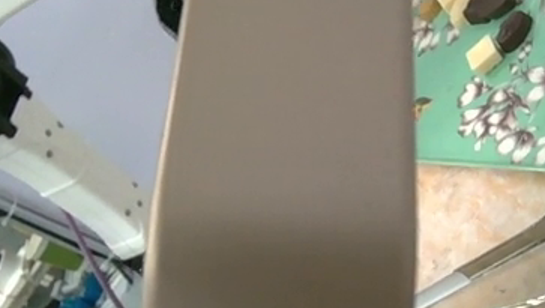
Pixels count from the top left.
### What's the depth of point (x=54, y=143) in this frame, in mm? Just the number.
607

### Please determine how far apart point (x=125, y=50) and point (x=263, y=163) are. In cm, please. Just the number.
89.8

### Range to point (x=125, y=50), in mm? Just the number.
933

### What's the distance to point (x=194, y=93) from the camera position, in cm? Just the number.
7.4

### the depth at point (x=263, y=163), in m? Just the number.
0.070

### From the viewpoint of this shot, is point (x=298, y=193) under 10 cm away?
yes

